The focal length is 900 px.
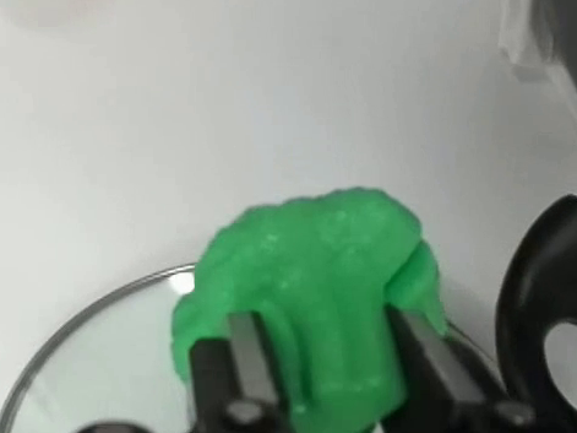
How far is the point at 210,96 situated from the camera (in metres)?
0.36

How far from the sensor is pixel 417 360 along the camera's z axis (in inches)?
6.04

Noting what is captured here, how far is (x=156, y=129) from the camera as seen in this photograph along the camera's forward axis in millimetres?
365

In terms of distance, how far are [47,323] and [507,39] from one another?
217mm

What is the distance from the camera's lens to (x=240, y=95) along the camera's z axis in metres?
0.36

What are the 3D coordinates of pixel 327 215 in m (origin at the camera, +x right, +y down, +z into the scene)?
(0.007, 0.000, 0.180)

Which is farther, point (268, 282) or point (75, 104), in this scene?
point (75, 104)

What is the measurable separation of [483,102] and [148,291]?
0.15m

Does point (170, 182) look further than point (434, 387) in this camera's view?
Yes

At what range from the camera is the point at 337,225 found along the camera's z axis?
0.18m

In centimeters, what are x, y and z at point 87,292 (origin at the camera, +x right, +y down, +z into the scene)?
(-8.7, 3.3, 38.0)

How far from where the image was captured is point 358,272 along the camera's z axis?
0.574ft

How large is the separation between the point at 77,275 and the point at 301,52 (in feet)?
0.43

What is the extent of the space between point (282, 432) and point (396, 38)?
25.2cm

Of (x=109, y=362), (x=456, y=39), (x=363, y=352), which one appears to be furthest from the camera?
(x=109, y=362)

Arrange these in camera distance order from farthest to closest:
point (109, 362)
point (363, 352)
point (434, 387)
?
point (109, 362) → point (363, 352) → point (434, 387)

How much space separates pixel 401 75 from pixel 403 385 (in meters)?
0.22

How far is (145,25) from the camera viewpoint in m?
0.36

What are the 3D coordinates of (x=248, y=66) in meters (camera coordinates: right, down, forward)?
(-0.017, -0.059, 0.358)

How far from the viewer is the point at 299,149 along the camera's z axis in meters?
0.36

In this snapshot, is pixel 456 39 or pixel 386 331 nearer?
pixel 386 331

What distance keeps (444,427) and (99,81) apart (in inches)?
10.19

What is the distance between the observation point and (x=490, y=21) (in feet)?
1.16
